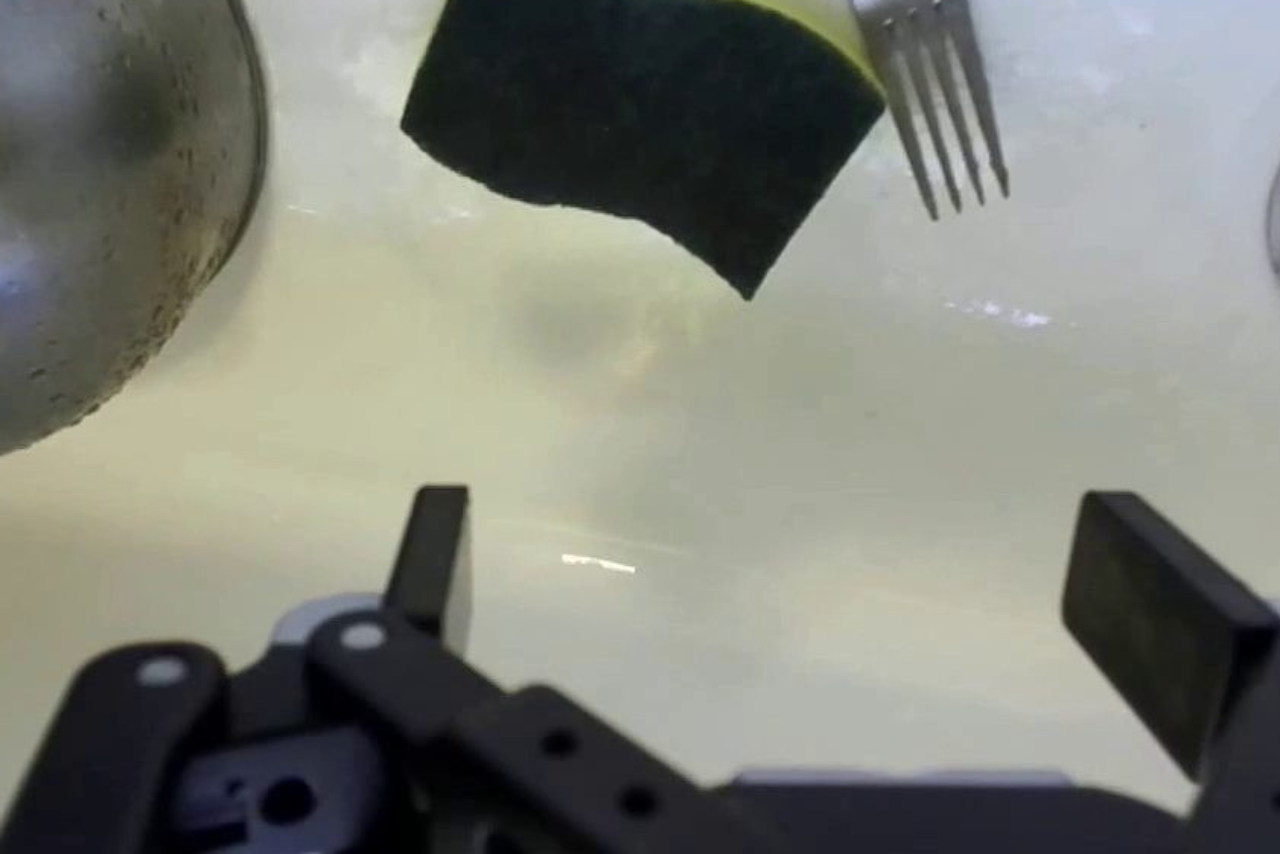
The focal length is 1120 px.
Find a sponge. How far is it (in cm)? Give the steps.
Location: (626, 98)
Opposite edges: (440, 16), (829, 185)
Size in the image = sqrt((829 - 440)**2 + (185 - 16)**2) = 424 px
True size ~ 11.8 cm
Distance = focal length * true size / size in the image = 1120 * 11.8 / 424 = 31.2 cm
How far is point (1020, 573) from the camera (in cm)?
38.8
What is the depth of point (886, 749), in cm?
39.4
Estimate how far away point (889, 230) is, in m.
0.330
